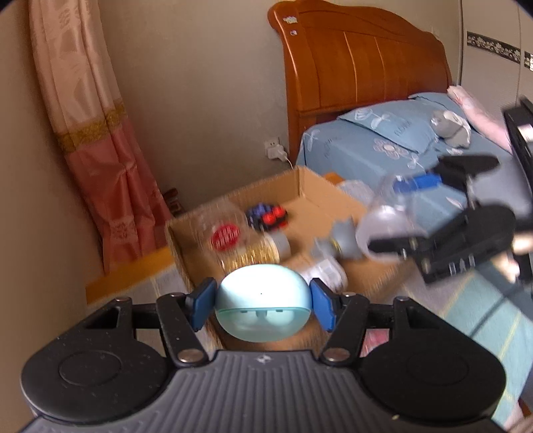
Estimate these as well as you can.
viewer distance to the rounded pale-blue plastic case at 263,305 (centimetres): 12.7
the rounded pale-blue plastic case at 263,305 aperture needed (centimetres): 5.4
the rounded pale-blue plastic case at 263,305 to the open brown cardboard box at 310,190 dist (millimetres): 325
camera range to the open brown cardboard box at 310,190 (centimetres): 42.5
